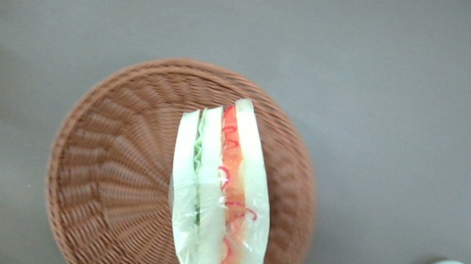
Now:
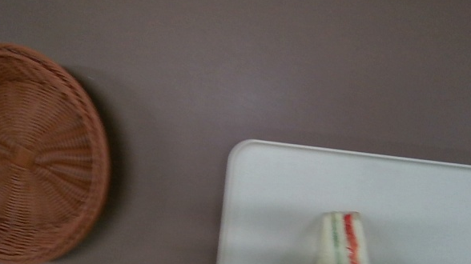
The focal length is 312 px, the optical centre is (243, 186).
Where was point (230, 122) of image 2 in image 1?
[438, 233]
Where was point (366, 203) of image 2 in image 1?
out of view
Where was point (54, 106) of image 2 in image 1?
hidden
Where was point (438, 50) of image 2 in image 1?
out of view
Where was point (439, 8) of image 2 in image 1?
out of view
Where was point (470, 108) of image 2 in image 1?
out of view
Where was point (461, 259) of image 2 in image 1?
out of view
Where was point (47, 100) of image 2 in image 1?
hidden
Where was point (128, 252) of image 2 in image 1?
out of view
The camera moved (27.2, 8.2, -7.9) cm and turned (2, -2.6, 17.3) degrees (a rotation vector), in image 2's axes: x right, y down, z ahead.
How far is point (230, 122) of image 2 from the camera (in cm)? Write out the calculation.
Match in image 1: (438, 233)
Lens distortion: small
With the camera's turn undone = (438, 233) rotated by (-2, 2.6, -17.3) degrees = (466, 181)
Parallax in x = 466 - 230 = 236 px
Pixels from centre = 466 - 243 = 223 px
Depth = (focal length * move right - pixels from centre * move ahead) / parallax = (312 * 27.2 - 223 * (-7.9)) / 236 = (8486.4 - (-1761.7)) / 236 = 10248.1 / 236 = 43.4 cm
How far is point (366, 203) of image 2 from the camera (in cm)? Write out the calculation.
Match in image 1: out of view, so can't triangulate
Depth by eye ~ 42.6 cm
